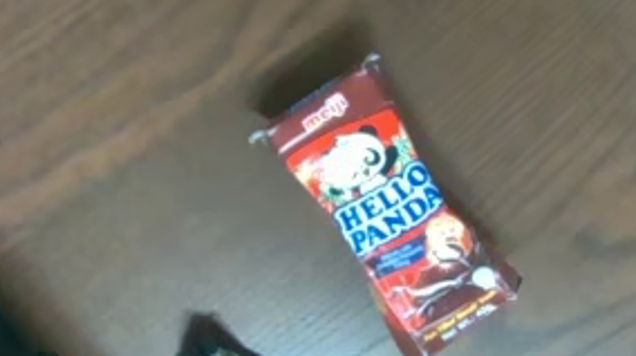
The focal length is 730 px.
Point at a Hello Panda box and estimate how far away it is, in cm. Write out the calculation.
Location: (444, 280)
Edge pixels: (314, 95), (469, 322)
Size in pixels = sqrt((469 - 314)**2 + (322 - 95)**2) = 275 px
Real size ~ 13.8 cm
Distance from the camera = focal length * real size / size in pixels = 730 * 13.8 / 275 = 36.6 cm
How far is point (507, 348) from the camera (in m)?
0.418
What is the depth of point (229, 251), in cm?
39.6
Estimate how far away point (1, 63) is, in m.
0.380
